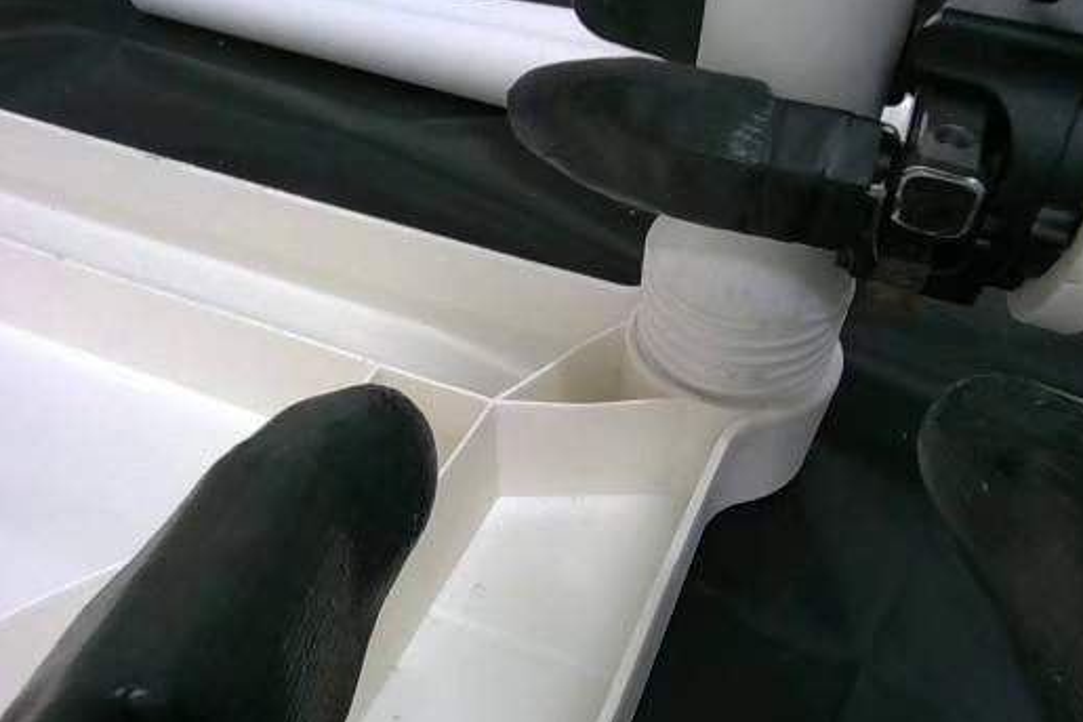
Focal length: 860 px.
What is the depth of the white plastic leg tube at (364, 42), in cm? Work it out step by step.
Physical size ≈ 3.5 cm
Opposite edges: (360, 67), (371, 5)
Size in the image = √((371 - 360)² + (67 - 5)²) = 63 px
Distance from the camera = focal length · physical size / size in the image = 860 · 3.5 / 63 = 47.8 cm
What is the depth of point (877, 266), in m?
0.154
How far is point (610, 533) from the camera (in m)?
0.232
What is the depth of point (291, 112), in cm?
47.4
